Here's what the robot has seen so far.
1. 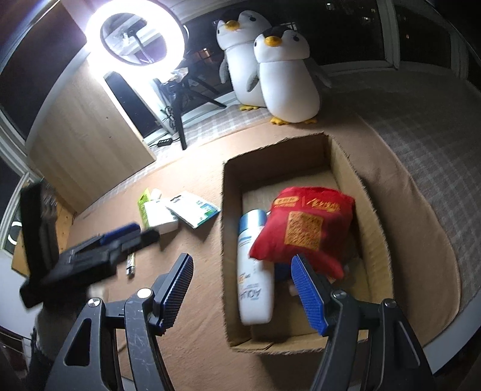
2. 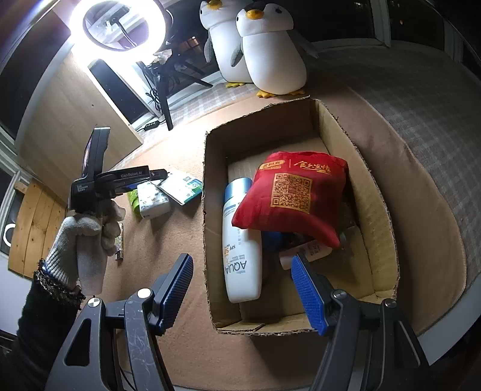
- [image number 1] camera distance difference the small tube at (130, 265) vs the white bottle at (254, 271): 13.3 cm
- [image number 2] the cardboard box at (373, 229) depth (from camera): 15.0 cm
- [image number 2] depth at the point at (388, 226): 12.3 cm
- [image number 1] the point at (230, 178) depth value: 28.2 cm
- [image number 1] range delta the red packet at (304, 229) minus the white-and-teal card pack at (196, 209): -13.9 cm
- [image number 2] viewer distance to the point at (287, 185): 16.4 cm
